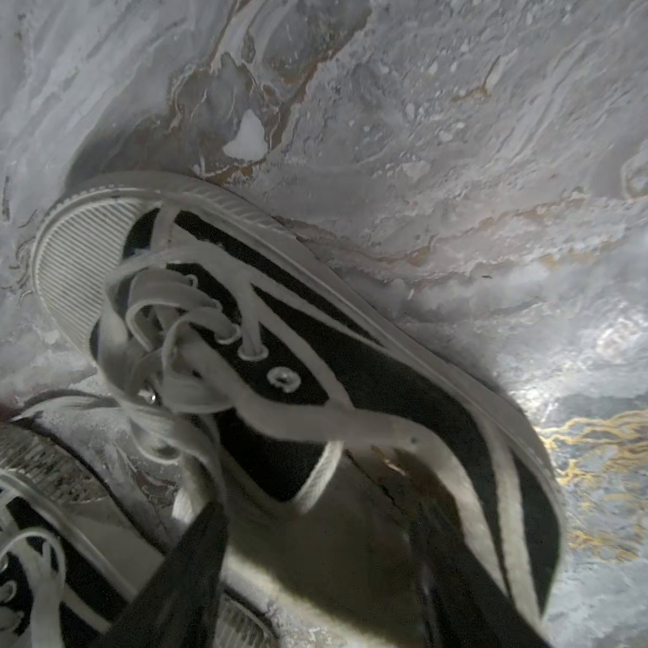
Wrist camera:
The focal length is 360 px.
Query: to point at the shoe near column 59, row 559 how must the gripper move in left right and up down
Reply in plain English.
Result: I'd say 5 inches left and 4 inches down.
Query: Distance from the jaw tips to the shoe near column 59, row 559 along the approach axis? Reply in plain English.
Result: It's 2 inches.
